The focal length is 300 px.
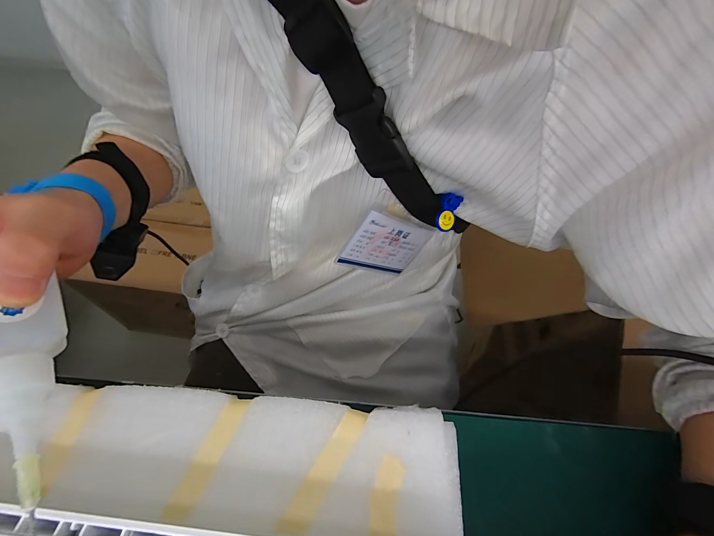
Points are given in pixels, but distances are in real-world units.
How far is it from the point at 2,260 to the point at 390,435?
199 mm

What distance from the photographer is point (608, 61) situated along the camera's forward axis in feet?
0.471

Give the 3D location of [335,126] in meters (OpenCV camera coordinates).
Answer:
(-0.016, -0.104, 0.223)

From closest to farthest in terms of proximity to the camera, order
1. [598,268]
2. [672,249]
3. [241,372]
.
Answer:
[672,249] → [598,268] → [241,372]

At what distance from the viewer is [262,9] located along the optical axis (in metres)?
0.168

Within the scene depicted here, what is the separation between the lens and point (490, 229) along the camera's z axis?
0.243 meters

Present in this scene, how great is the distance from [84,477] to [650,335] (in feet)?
1.283

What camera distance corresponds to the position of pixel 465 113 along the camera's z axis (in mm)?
180

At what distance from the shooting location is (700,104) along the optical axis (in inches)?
5.61

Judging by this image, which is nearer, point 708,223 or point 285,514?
point 285,514

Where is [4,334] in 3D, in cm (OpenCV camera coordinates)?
(-15.0, 2.8, 12.9)

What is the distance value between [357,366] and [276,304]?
12.9 centimetres

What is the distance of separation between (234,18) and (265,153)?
0.079 metres

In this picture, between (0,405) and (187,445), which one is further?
(187,445)

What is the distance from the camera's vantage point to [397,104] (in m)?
0.185

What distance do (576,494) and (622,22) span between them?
0.810 ft

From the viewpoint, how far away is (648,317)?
7.40 inches

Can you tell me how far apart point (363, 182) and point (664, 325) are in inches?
8.81

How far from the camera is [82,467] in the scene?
0.147 m

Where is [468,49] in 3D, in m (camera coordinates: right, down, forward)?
(0.055, -0.109, 0.151)

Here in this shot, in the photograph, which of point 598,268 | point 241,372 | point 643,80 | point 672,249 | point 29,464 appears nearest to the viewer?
point 29,464

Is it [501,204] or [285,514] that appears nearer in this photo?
[285,514]

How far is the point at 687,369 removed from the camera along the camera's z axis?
206 millimetres
